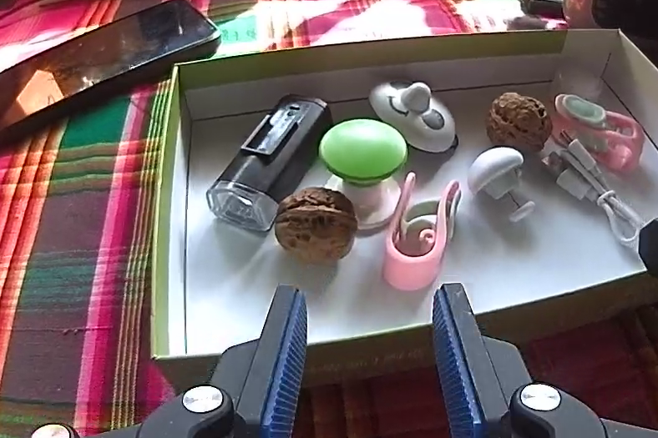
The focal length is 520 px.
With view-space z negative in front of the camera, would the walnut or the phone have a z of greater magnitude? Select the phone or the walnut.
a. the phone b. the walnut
a.
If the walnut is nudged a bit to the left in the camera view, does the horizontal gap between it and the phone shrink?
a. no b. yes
b.
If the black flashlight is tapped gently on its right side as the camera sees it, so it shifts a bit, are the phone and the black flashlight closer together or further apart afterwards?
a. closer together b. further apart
a.
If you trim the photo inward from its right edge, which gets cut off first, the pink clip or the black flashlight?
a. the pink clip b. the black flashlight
a.
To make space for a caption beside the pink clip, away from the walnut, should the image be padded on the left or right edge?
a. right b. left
a.
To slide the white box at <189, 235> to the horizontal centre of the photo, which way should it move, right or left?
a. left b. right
b.
